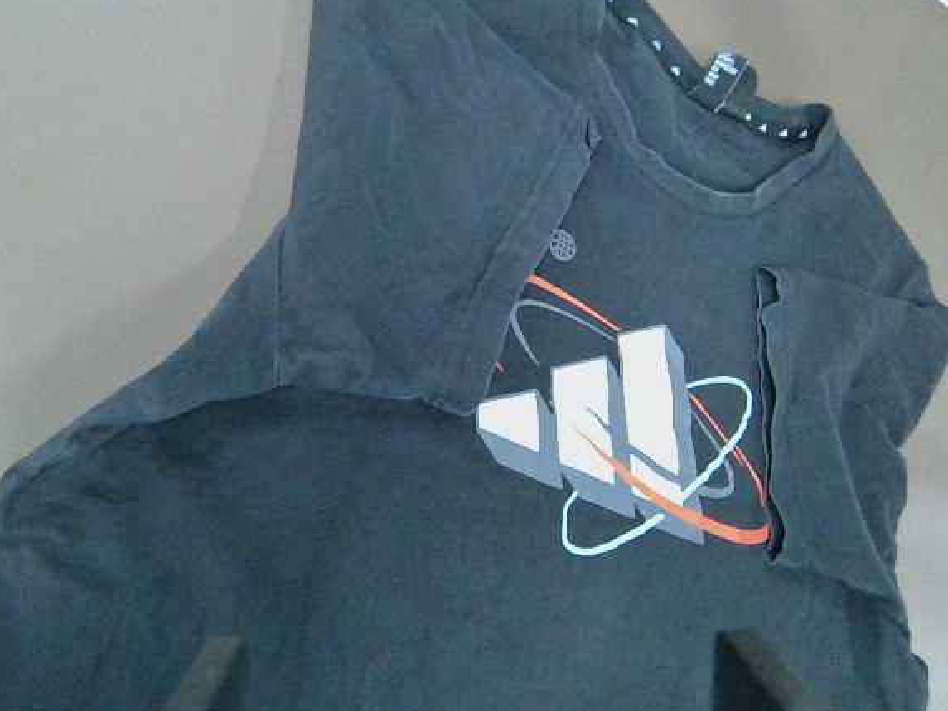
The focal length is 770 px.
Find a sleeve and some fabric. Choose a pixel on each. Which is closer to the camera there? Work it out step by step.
Sleeve: pixel (851, 353), depth ≈ 45.9 cm
Fabric: pixel (552, 401), depth ≈ 39.4 cm
Depths: 39.4 < 45.9
Closer: fabric
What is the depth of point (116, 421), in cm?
28.6
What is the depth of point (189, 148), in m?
0.343
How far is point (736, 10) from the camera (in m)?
0.503
